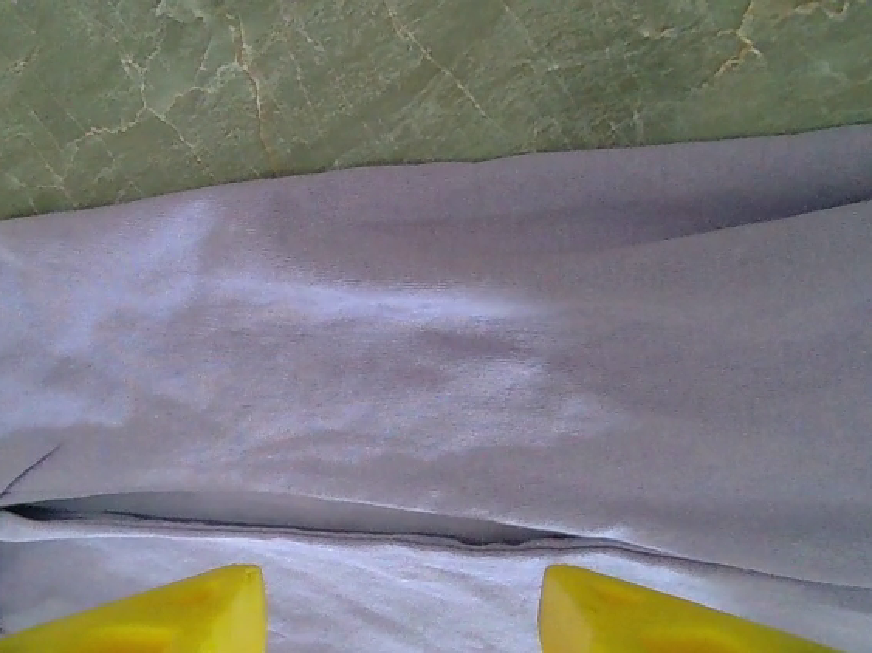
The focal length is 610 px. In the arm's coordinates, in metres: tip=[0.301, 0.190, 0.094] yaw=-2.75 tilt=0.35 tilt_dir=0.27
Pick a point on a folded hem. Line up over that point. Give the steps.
Folded hem: pixel (288, 519)
Where the gripper would land: (502, 390)
Gap right in the picture ≈ -0.068 m
Gap up in the picture ≈ -0.059 m
Picture right, in the arm's axes = (cos(yaw), sin(yaw)) = (cos(-2.75), sin(-2.75)) = (-0.924, -0.382)
Picture up, in the arm's axes = (-sin(yaw), cos(yaw)) = (0.382, -0.924)
Move = gap right · picture right + gap up · picture up = -0.068 · (-0.924, -0.382) + (-0.059) · (0.382, -0.924) = (0.040, 0.080) m
Goal = tip + move = (0.301, 0.190) + (0.040, 0.080) = (0.341, 0.270) m
Distance to move = √(0.040² + 0.080²) = 0.089 m
Lined up to begin with (within 0.02 m)? 0.089 ≥ 0.02, so no
